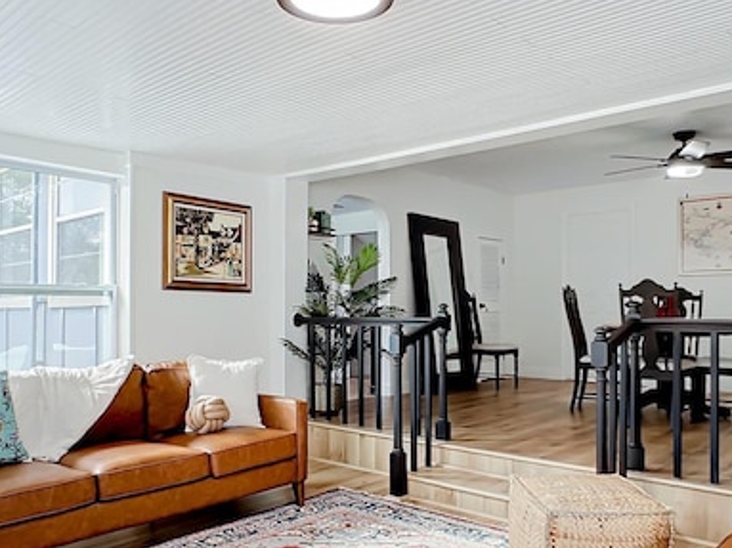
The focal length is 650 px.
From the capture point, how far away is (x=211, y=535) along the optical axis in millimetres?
3193

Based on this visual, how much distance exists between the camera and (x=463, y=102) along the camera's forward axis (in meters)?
3.69

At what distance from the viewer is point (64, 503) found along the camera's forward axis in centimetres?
273

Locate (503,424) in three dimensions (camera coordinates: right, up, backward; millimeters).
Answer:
(1067, -1182, -5021)

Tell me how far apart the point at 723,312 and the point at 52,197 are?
21.6 ft

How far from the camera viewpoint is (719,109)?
498 centimetres

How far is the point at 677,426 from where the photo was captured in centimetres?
342

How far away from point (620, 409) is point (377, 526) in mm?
1491

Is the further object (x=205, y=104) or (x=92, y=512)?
(x=205, y=104)

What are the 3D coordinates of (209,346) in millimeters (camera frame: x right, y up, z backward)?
(-1252, -585, -5119)

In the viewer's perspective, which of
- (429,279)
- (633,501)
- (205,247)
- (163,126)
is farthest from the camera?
(429,279)

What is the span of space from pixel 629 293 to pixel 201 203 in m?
3.50

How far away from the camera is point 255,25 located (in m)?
2.67

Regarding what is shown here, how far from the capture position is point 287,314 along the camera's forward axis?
5.48 metres

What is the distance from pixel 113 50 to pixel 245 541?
7.75 feet

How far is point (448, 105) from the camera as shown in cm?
377

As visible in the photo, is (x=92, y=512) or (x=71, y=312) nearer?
(x=92, y=512)

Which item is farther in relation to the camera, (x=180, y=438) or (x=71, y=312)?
(x=71, y=312)

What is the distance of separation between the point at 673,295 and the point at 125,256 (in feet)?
13.8

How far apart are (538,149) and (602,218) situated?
2.21 m

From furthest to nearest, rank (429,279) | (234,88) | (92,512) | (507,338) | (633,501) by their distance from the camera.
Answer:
(507,338) → (429,279) → (234,88) → (92,512) → (633,501)

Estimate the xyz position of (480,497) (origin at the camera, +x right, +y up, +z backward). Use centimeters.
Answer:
(67, -131, -371)

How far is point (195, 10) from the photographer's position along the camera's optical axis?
8.27 ft
